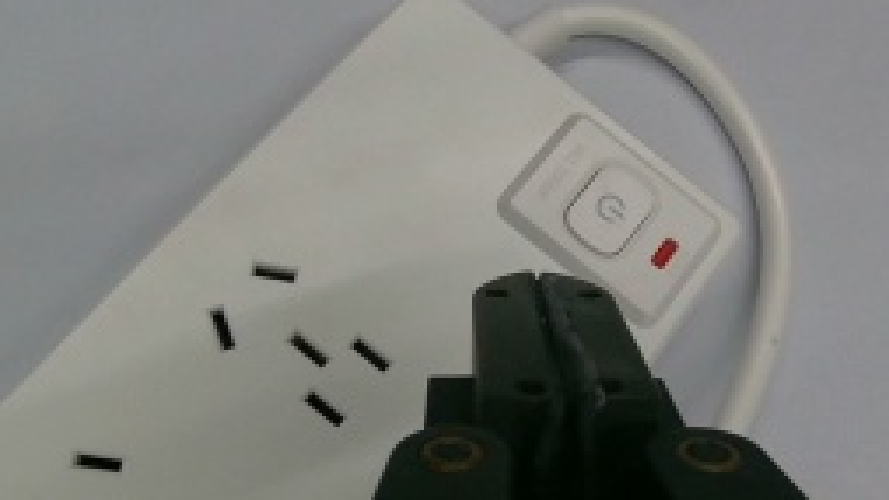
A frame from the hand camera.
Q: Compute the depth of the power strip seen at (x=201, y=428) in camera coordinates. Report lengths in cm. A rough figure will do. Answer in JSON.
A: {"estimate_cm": 13}
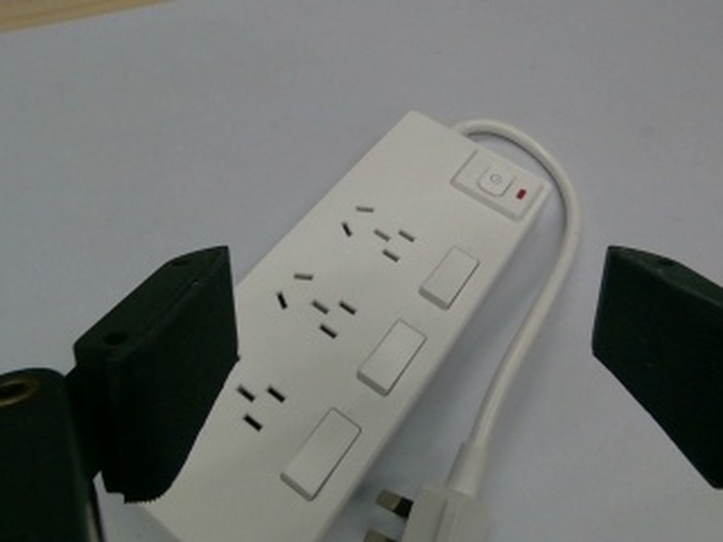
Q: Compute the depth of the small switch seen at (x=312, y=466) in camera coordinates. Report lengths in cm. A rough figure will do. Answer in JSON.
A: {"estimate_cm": 17}
